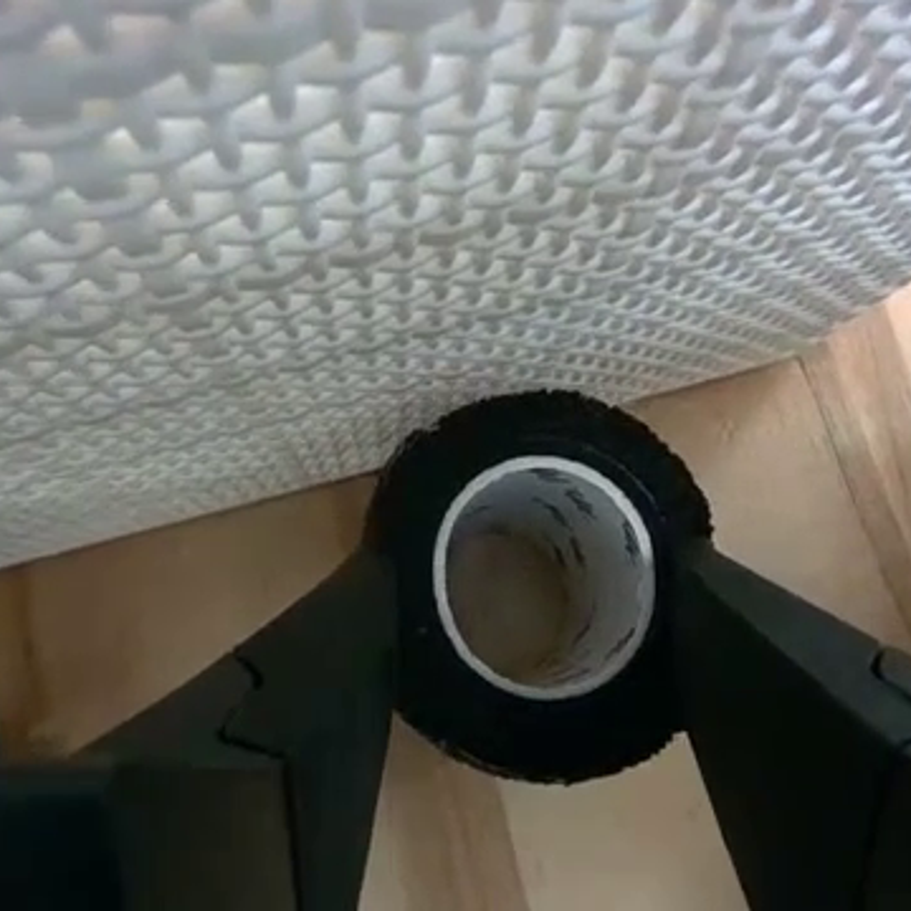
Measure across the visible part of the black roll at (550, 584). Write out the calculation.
True size ≈ 5.0 cm
Opposite edges: (527, 392), (574, 782)
Size in pixels = √((574 - 527)² + (782 - 392)²) = 393 px
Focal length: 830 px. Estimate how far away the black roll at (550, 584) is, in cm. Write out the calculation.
Depth = focal length × true size / size in pixels = 830 × 5.0 / 393 = 10.6 cm
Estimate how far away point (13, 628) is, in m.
0.15
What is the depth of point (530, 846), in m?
0.14
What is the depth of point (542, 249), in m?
0.08
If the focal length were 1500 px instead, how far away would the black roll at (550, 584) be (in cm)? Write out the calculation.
Depth = focal length × true size / size in pixels = 1500 × 5.0 / 393 = 19.1 cm
